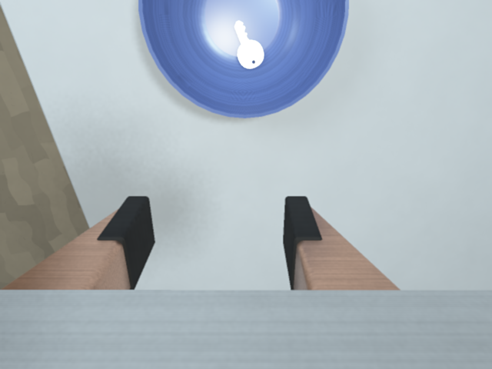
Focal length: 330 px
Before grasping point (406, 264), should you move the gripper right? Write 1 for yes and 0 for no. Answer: 1
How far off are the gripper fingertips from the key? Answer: approximately 235 mm
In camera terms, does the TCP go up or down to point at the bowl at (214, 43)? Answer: up
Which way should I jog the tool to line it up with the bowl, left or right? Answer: left
